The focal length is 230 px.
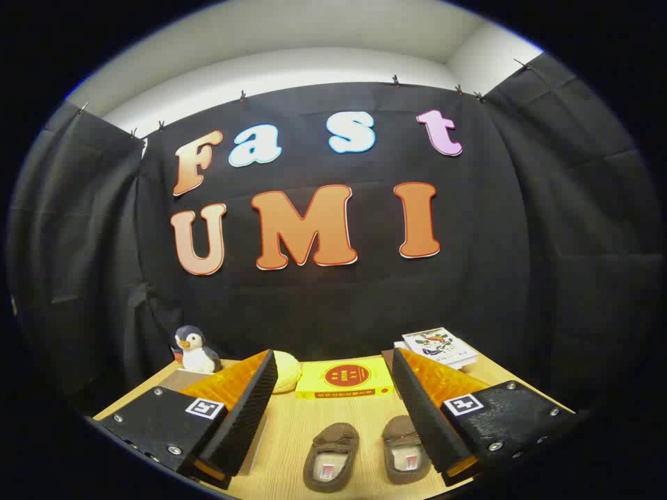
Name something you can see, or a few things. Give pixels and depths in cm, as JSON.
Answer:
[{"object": "yellow box", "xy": [345, 379], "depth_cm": 51.5}, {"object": "penguin toy", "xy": [194, 351], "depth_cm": 53.8}]

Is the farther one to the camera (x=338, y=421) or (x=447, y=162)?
(x=447, y=162)

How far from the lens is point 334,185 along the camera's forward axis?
76.9 centimetres

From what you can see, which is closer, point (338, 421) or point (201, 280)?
point (338, 421)

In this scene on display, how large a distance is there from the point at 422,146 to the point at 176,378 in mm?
1153

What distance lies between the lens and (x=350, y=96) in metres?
0.790

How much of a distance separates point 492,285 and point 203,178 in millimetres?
1307

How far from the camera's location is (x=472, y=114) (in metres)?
0.750

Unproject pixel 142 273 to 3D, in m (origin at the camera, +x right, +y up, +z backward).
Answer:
(-0.928, -0.116, -0.814)

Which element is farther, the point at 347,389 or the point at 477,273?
the point at 477,273

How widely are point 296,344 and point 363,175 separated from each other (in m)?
0.748

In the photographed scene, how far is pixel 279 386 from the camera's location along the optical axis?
1.564 feet

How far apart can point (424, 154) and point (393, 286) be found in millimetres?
595

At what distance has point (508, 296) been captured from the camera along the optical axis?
734 mm

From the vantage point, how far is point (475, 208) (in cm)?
76.2

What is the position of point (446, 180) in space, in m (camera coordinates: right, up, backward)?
(0.434, 0.314, -0.767)

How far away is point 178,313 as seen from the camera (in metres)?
0.827

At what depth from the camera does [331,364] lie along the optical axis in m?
0.600
